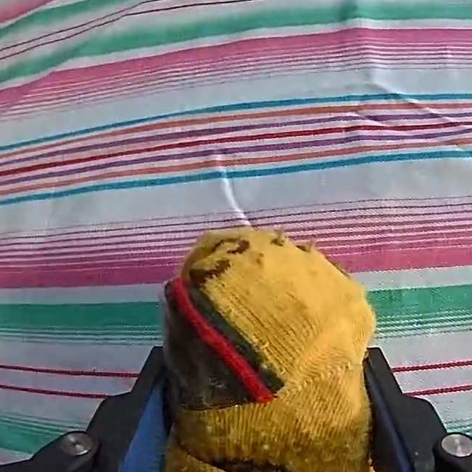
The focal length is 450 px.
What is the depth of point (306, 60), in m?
0.178
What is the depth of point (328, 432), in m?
0.090
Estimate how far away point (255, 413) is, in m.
0.090
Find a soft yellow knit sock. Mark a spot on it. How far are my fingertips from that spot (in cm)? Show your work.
Where the fingertips would meet: pixel (267, 365), depth: about 12.9 cm
Soft yellow knit sock: pixel (274, 358), depth: about 9.1 cm
Forward = object depth - fingertip depth = 9.1 - 12.9 = -3.8 cm
Right of the fingertips: about 0.1 cm
Down from the fingertips: about -1.2 cm
Straight-line distance = sqrt(forward^2 + right^2 + down^2) = sqrt((-3.8)^2 + 0.1^2 + (-1.2)^2) = 4.0 cm
